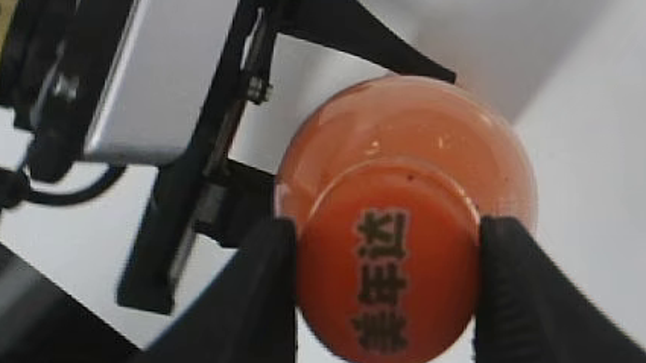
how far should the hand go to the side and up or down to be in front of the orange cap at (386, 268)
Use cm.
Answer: left 0.1 centimeters, up 0.8 centimeters
